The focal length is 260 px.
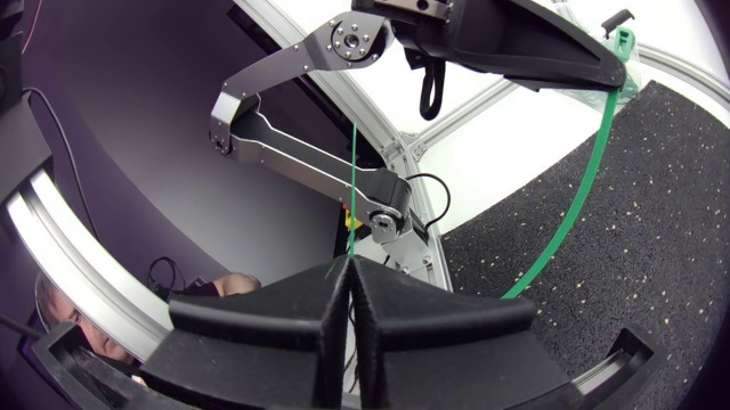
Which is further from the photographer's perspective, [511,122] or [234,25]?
[234,25]

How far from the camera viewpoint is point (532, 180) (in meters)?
0.355

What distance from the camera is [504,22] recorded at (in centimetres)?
9.0

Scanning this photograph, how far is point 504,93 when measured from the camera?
1.961 ft

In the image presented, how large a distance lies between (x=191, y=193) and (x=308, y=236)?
0.873 metres

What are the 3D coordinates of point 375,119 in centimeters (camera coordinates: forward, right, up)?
(67.6, 5.7, 19.7)

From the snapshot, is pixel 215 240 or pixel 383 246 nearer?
pixel 383 246

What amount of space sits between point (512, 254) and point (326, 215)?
6.070 ft

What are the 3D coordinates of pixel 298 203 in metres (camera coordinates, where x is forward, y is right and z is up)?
(1.900, -0.417, -0.083)

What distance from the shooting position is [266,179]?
1.765m

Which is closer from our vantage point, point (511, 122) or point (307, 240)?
point (511, 122)

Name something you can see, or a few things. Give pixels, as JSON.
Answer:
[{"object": "band", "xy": [580, 199]}]

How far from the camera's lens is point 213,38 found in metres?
2.095

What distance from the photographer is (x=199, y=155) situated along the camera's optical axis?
1392 millimetres

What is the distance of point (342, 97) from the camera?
0.649 m

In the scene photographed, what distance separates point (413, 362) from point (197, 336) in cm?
3.9

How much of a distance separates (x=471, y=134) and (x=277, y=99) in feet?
8.418

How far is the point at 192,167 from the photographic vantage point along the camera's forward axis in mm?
1308
